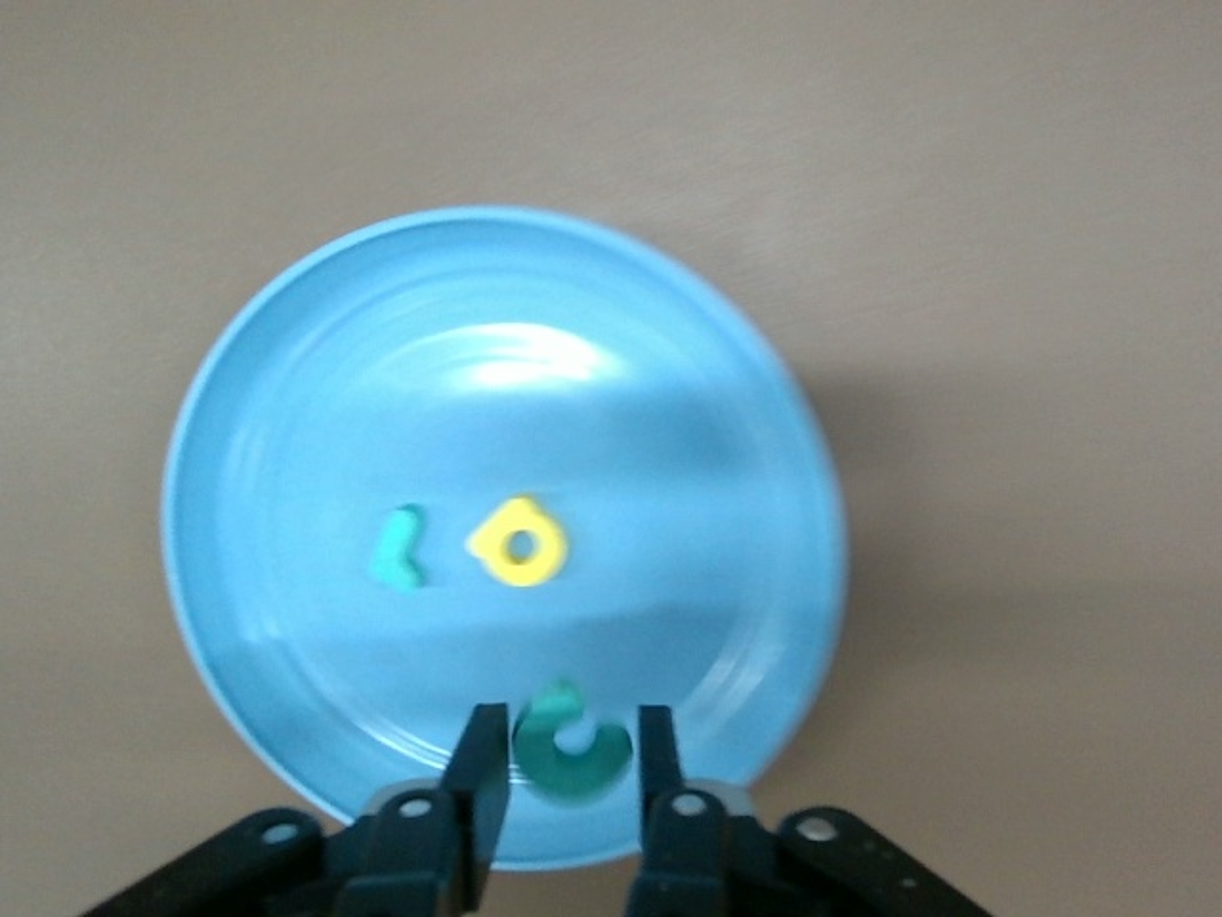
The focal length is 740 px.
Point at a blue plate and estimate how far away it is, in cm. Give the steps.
Position in the image: (455, 363)
Endpoints: (165, 535), (832, 474)
Size in the image = sqrt((832 - 165)**2 + (535 - 474)**2) = 670 px
Actual size ~ 19.4 cm
Depth = focal length * actual size / size in the image = 740 * 19.4 / 670 = 21.4 cm
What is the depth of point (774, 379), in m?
0.200
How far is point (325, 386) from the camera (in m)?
0.222
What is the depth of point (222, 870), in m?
0.100
